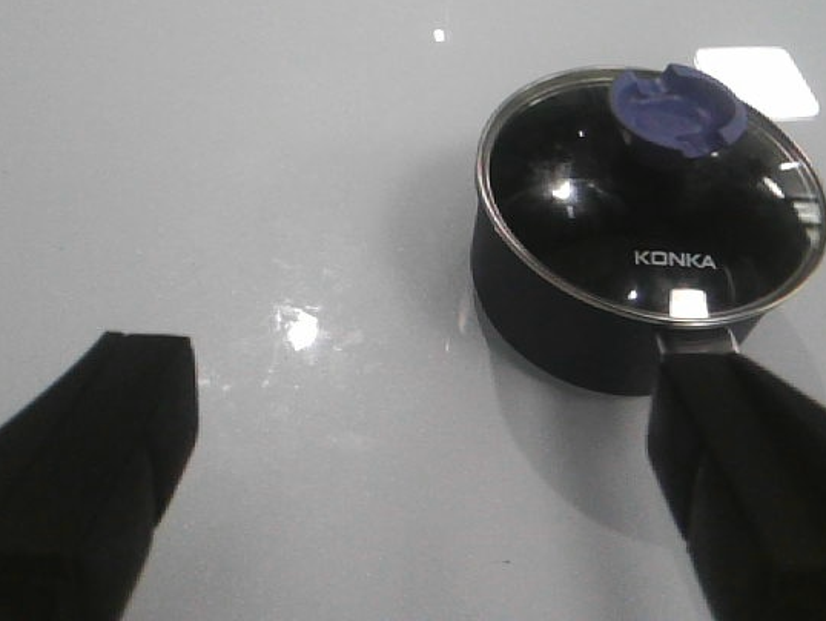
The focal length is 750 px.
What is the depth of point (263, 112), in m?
0.52
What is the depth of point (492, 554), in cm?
34.7
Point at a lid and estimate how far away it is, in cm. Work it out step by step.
Location: (645, 189)
Edges: (481, 195), (823, 195)
Apparent size = 823 - 481 = 342 px
Actual size ≈ 17.0 cm
Distance from the camera = focal length · actual size / apparent size = 750 · 17.0 / 342 = 37.3 cm
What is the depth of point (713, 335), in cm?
33.6
